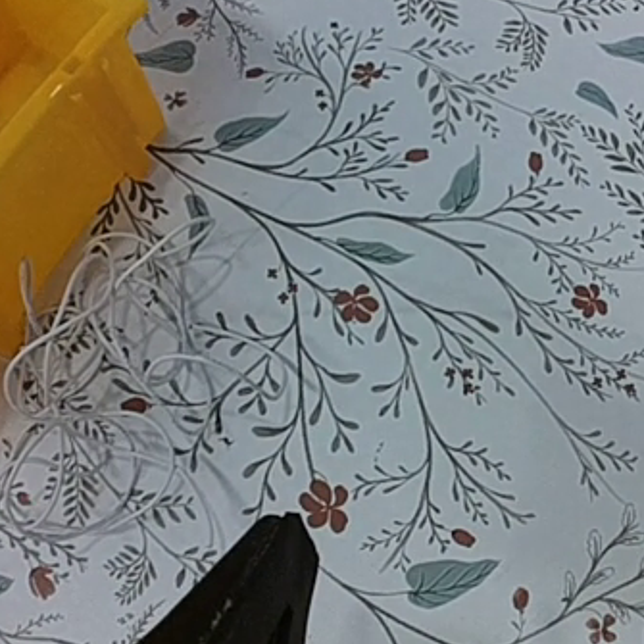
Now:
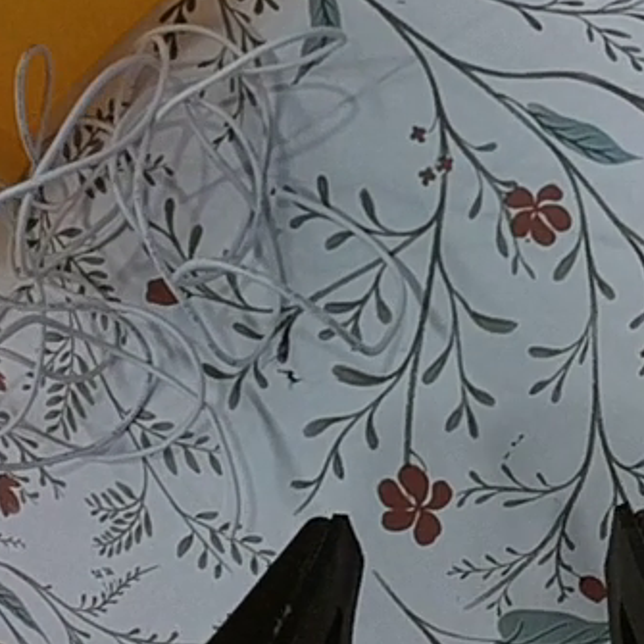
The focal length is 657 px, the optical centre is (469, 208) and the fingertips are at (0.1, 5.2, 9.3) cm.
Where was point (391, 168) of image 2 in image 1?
[260, 297]
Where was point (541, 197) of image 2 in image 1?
[356, 293]
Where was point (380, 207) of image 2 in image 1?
[259, 323]
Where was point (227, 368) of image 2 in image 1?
[184, 446]
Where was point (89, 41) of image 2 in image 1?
[50, 254]
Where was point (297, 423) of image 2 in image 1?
[237, 471]
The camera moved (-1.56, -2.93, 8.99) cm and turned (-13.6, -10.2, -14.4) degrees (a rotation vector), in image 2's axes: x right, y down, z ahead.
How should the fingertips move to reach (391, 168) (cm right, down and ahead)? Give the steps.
Match in image 1: (260, 297)
Lens distortion: small
Without the rotation = (260, 297) rotated by (13.6, 10.2, 14.4) degrees = (386, 103)
Shift in y = 103 − 168 = -65 px
Pixels from centre = 103 − 208 = -105 px
Depth = (focal length × move down − pixels from centre × move ahead) / shift = (657 × (-2.93) − (-105) × 8.99) / (-65) = (-1925.01 − (-943.95)) / (-65) = -981.06 / (-65) = 15.1 cm
Right of the camera = (x − centre x) × depth / focal length = (391 − 469) × 15.1 / 657 = -1.8 cm
Down from the camera = (y − centre y) × depth / focal length = (168 − 208) × 15.1 / 657 = -0.9 cm
From the fingertips = (right, down, depth) − fingertips = (-1.8, -0.9, 15.1) − (0.1, 5.2, 9.3) = (-1.9, -6.1, 5.8) cm
Between the fingers? no
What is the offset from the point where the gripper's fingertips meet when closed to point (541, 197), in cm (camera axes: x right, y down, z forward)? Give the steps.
Match in image 1: (356, 293)
Lens distortion: small
Without the rotation = (356, 293) rotated by (13.6, 10.2, 14.4) degrees = (476, 122)
Shift in y = 122 − 197 = -75 px
Pixels from centre = 122 − 208 = -86 px
Depth = (focal length × move down − pixels from centre × move ahead) / shift = (657 × (-2.93) − (-86) × 8.99) / (-75) = (-1925.01 − (-773.14)) / (-75) = -1151.87 / (-75) = 15.4 cm
Right of the camera = (x − centre x) × depth / focal length = (541 − 469) × 15.4 / 657 = 1.7 cm
Down from the camera = (y − centre y) × depth / focal length = (197 − 208) × 15.4 / 657 = -0.3 cm
From the fingertips = (right, down, depth) − fingertips = (1.7, -0.3, 15.4) − (0.1, 5.2, 9.3) = (1.6, -5.5, 6.1) cm
Between the fingers? no
